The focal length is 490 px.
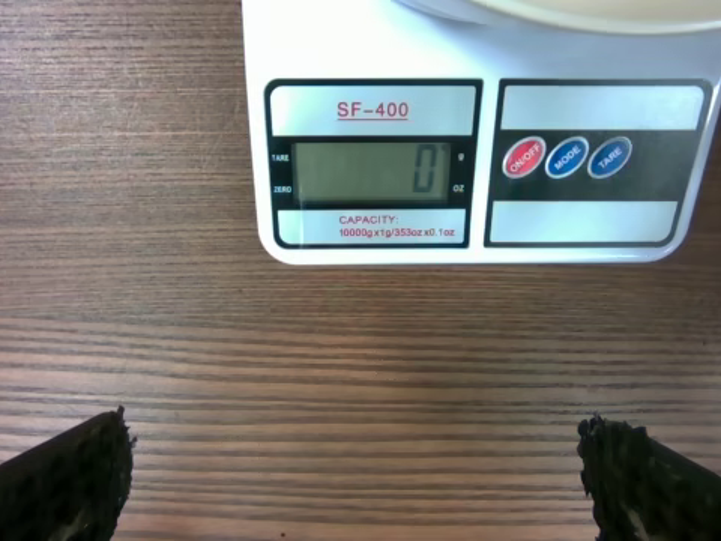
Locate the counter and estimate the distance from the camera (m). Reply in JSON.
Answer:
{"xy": [68, 226], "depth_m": 0.185}

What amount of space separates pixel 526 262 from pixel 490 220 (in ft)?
0.070

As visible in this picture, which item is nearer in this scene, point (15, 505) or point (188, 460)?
point (15, 505)

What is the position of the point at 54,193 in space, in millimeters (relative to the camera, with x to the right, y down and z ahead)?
(-114, -29, 182)

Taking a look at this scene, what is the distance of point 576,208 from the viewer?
0.546 ft

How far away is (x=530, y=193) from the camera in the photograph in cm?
16.4

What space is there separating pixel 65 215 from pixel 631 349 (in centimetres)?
23.1

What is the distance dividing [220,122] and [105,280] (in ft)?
0.251

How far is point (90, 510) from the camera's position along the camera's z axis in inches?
3.31

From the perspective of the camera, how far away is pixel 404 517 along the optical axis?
22.2 cm

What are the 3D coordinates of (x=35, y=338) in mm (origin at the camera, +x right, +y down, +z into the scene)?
(-131, 28, 197)

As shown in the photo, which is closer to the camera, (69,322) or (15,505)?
(15,505)

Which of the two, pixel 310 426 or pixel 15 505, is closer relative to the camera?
pixel 15 505

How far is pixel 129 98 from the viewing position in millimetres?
173

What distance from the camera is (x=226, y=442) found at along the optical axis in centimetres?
21.1

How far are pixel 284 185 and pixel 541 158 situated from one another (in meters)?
0.085

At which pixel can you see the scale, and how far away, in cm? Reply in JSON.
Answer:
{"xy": [487, 248], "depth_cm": 17.2}

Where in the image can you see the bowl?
(607, 14)

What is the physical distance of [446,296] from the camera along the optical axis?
194 mm

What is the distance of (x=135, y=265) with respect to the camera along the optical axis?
0.622 ft
